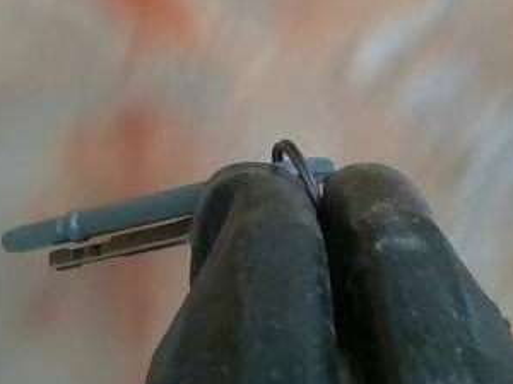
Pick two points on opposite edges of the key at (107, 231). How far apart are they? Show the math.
Physical size ≈ 1.1 cm
Edge pixels: (102, 207), (113, 256)
Apparent size = √((113 - 102)² + (256 - 207)²) = 50 px
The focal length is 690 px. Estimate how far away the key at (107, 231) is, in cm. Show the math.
Depth = focal length × physical size / apparent size = 690 × 1.1 / 50 = 15.2 cm
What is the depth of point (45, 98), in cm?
13.4
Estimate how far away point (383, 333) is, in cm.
6.2
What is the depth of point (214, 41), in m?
0.142
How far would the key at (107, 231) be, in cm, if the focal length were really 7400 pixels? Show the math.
Depth = focal length × physical size / apparent size = 7400 × 1.1 / 50 = 162.8 cm
